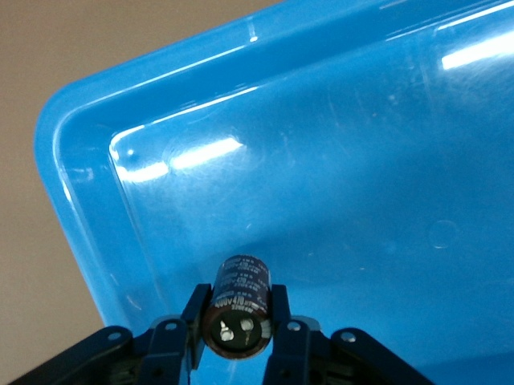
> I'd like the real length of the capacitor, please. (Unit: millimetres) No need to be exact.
46
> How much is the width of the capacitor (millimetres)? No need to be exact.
24
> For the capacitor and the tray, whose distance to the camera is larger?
tray
